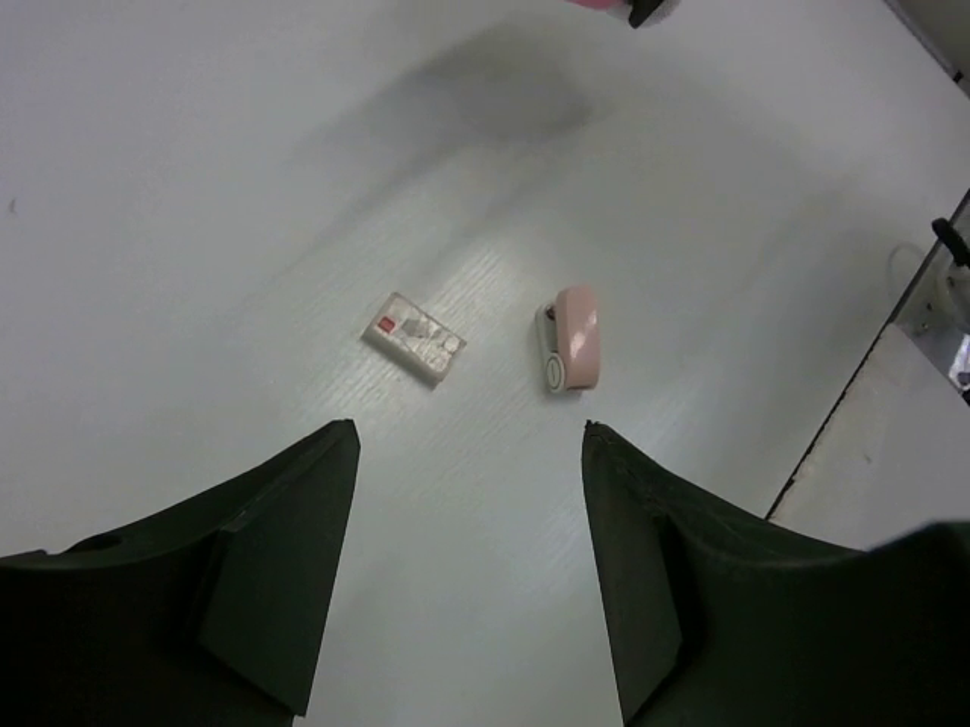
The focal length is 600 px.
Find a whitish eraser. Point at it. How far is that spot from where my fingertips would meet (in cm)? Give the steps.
Where the fingertips would meet: at (463, 438), depth ≈ 14.9 cm
Whitish eraser: at (402, 332), depth ≈ 35.6 cm
Forward = object depth − fingertip depth = 35.6 − 14.9 = 20.7 cm
Right of the fingertips ≈ -4.6 cm
Down from the fingertips ≈ -3.7 cm
Distance = √(forward² + right² + down²) = √(20.7² + (-4.6)² + (-3.7)²) = 21.5 cm
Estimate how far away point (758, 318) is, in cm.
46.3
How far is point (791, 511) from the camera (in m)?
0.43
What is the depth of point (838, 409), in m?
0.46
